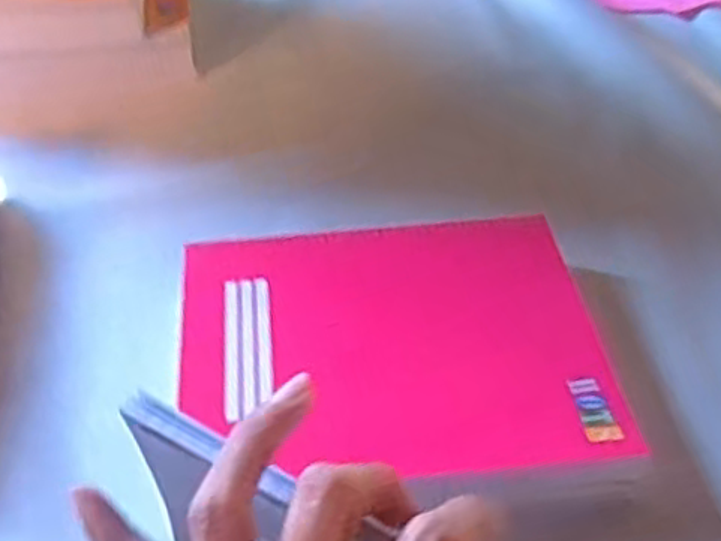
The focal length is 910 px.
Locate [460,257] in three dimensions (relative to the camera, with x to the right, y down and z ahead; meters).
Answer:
(0.066, -0.010, 0.603)

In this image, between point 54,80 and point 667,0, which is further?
point 667,0

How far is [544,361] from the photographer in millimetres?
541

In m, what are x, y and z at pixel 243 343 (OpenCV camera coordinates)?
(-0.071, 0.044, 0.553)

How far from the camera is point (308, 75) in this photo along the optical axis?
2.654 feet

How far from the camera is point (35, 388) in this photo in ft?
1.881

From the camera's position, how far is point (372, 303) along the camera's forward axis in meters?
0.582

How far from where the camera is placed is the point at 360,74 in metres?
0.817

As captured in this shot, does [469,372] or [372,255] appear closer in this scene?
[469,372]

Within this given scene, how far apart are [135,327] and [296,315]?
0.376ft

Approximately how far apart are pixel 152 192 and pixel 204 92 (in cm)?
12.0

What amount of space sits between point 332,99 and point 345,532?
0.599 m

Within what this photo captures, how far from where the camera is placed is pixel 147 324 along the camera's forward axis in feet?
1.996

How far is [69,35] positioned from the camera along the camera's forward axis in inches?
29.90

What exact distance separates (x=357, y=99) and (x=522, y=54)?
0.535ft

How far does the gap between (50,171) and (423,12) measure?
40.8 centimetres

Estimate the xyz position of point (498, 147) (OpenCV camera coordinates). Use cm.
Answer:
(11.6, -10.5, 76.8)

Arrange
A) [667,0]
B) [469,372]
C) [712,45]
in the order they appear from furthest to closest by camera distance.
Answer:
[667,0], [712,45], [469,372]

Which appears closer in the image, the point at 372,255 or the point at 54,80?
the point at 372,255

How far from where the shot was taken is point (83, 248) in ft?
2.175

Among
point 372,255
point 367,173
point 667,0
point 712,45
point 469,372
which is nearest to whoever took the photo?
point 469,372

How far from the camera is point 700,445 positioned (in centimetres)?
54.1

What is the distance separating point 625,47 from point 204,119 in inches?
15.34
